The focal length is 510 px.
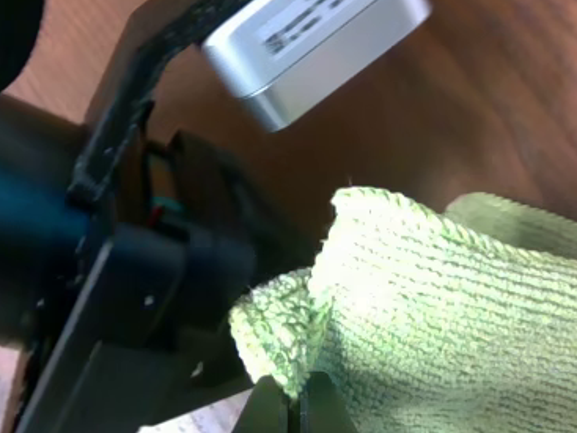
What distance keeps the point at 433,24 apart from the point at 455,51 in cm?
1.4

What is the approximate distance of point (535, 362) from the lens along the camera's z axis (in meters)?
0.128

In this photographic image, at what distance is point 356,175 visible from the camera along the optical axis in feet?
0.632

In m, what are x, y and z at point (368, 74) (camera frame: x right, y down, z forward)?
(0.031, -0.054, 0.197)

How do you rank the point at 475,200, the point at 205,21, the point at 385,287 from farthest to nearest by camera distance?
the point at 475,200 → the point at 385,287 → the point at 205,21

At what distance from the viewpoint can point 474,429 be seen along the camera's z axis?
133 mm

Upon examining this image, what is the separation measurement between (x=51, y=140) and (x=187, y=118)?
0.368ft

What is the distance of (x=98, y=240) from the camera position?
89 mm

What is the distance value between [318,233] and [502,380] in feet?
0.280

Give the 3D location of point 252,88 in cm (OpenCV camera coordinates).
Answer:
(-0.6, -2.2, 9.1)

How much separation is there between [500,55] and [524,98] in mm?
18

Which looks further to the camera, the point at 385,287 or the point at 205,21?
the point at 385,287

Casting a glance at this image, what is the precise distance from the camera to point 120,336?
0.086 metres

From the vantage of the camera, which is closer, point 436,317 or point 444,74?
point 436,317

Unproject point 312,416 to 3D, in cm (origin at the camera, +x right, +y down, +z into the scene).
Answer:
(0.3, 2.9, 7.5)

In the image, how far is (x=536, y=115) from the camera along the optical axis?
0.603 feet

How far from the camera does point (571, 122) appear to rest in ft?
0.595

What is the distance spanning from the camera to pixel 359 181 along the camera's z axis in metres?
0.192

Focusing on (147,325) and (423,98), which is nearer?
(147,325)

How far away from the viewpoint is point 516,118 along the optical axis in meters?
0.185

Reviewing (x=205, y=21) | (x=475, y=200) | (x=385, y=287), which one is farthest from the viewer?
(x=475, y=200)

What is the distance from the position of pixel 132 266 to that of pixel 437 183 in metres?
0.134

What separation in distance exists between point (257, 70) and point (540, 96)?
0.137m
